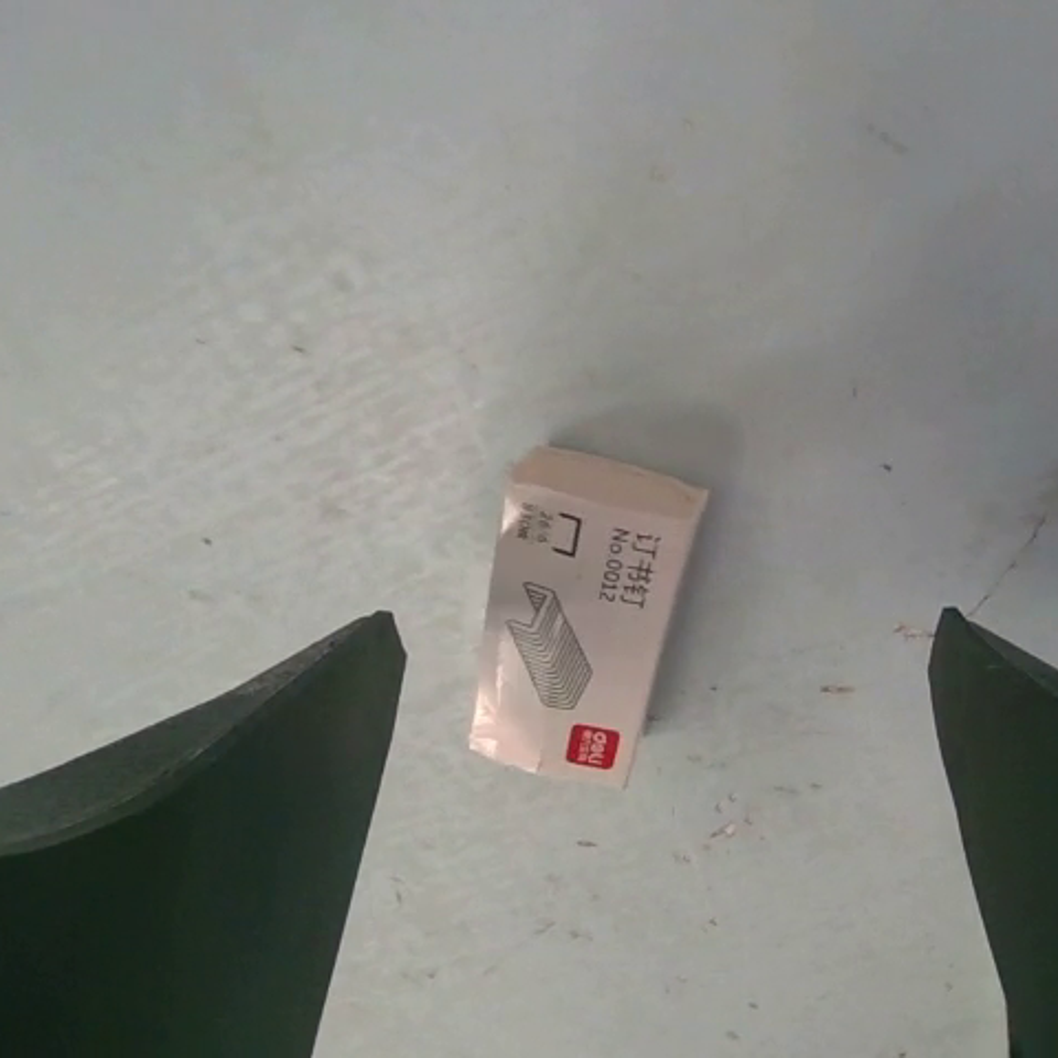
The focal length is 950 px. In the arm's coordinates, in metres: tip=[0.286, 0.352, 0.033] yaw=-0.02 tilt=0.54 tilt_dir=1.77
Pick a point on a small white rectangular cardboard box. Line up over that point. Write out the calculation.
Small white rectangular cardboard box: pixel (602, 519)
Where the gripper would land: (665, 622)
Offset right in the picture: about -0.010 m
Offset up in the picture: about 0.017 m
Picture right, in the arm's axes = (cos(yaw), sin(yaw)) = (cos(-0.02), sin(-0.02)) = (1.000, -0.020)
Picture up, in the arm's axes = (-sin(yaw), cos(yaw)) = (0.020, 1.000)
Move = offset right * picture right + offset up * picture up = -0.010 * (1.000, -0.020) + 0.017 * (0.020, 1.000) = (-0.010, 0.017) m
New position = tip + move = (0.286, 0.352) + (-0.010, 0.017) = (0.276, 0.369) m
Distance to move = sqrt((-0.010)^2 + 0.017^2) = 0.01972 m
Lined up before moving (within 0.02 m)? 0.01972 < 0.02, so yes
